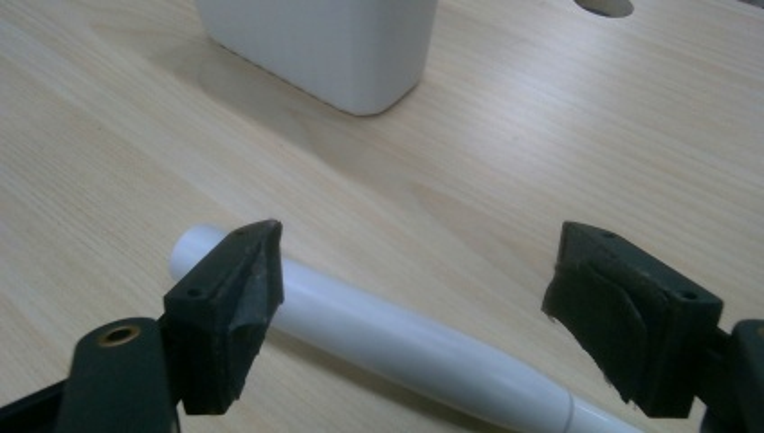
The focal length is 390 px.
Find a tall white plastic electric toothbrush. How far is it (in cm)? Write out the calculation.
Position in the image: (397, 343)
Endpoints: (438, 399), (465, 336)
Size in pixels = sqrt((465 - 438)^2 + (399 - 336)^2) = 69 px
True size ≈ 2.3 cm
Depth = focal length * true size / size in pixels = 390 * 2.3 / 69 = 13.0 cm
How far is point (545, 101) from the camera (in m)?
0.244
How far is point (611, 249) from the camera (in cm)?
7.9
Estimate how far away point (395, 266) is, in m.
0.174
